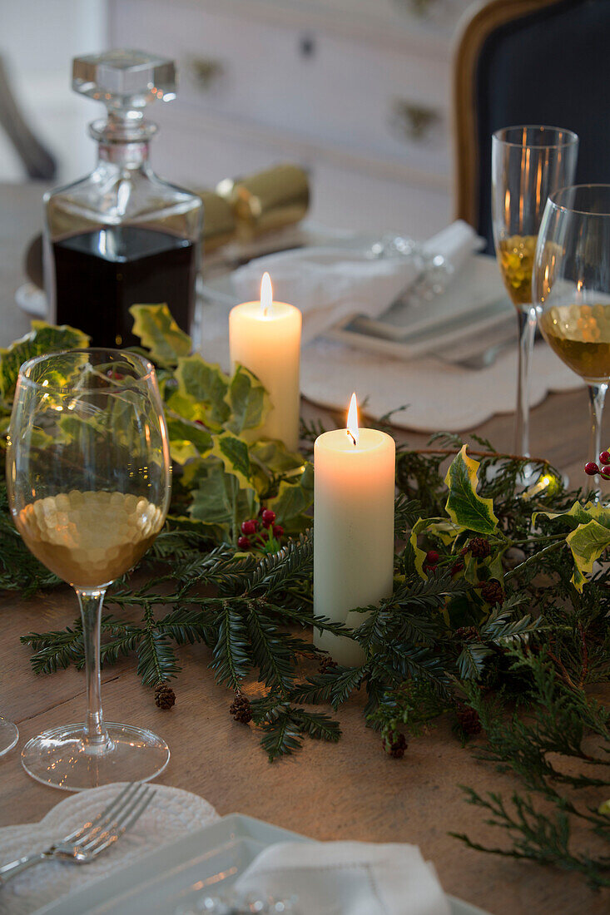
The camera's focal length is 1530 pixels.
Question: Which is the longer object end to end, the glass decanter at <121, 212> or the white plate at <424, 321>?
Answer: white plate

Question: How broad is the lit white pillar candle at <352, 528>? Use cm. Leave out the unit.
Answer: 5

Question: How wide is the glass decanter at <121, 212>, so I know how far to open the claw? Use cm. Leave out the unit.
Answer: 12

